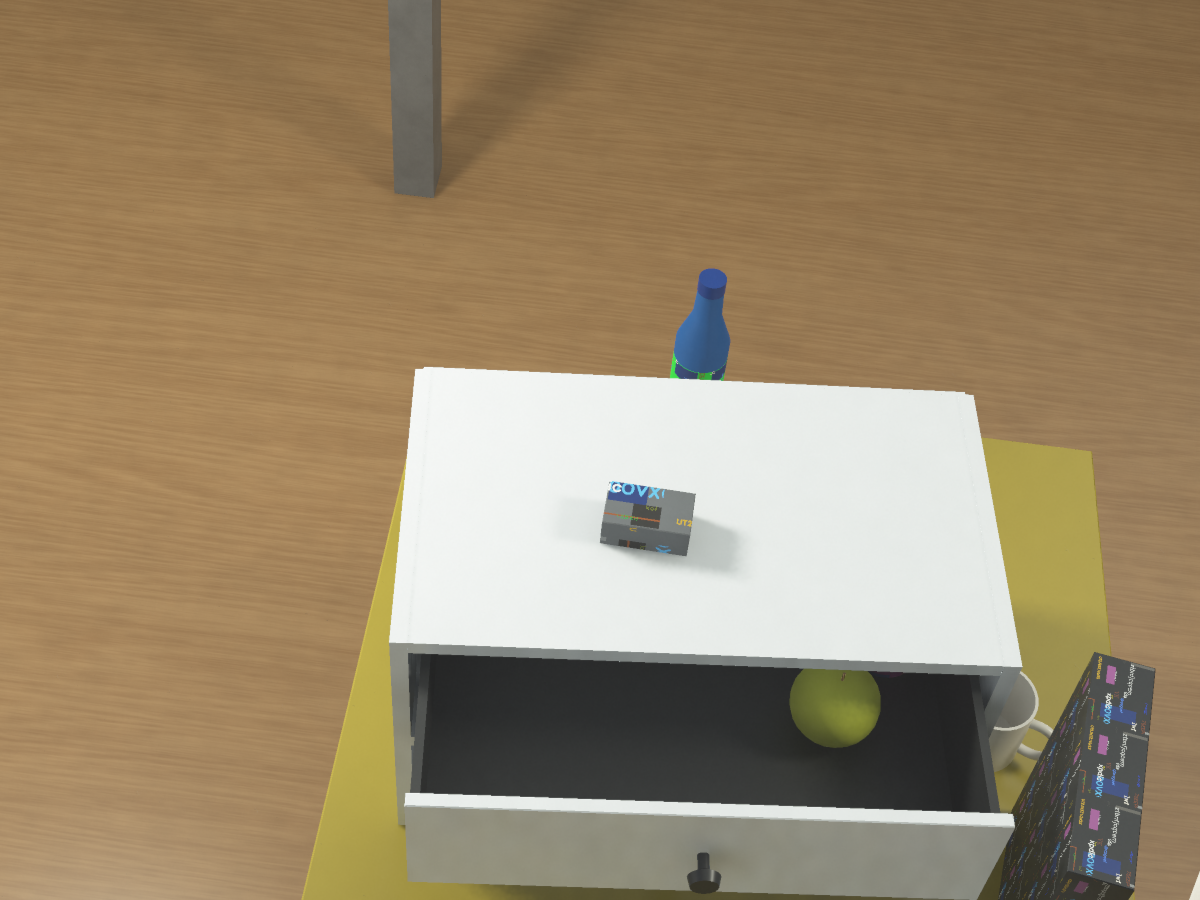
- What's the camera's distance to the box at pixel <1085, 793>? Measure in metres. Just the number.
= 1.40
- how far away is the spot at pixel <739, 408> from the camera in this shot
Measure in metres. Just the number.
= 1.60
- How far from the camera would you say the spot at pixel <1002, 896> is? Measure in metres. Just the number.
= 1.62
